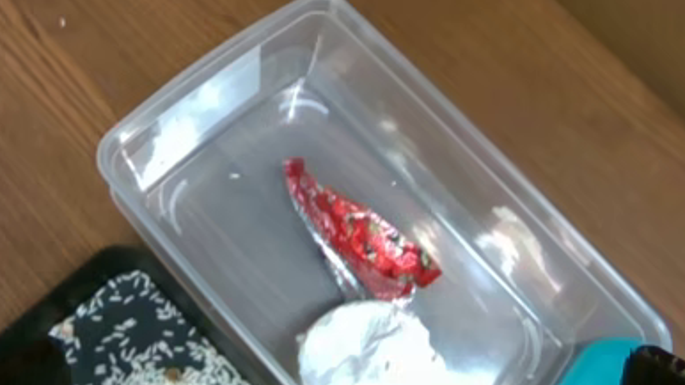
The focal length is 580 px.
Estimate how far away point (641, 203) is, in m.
0.496
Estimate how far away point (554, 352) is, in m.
0.427
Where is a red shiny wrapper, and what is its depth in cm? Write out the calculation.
Location: (387, 261)
Edges: (287, 187), (415, 286)
Size in pixels = sqrt((415 - 287)^2 + (286 - 187)^2) = 162 px
True size: about 11.1 cm
Distance from the camera = focal length * true size / size in pixels = 580 * 11.1 / 162 = 39.7 cm
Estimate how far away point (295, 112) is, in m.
0.451
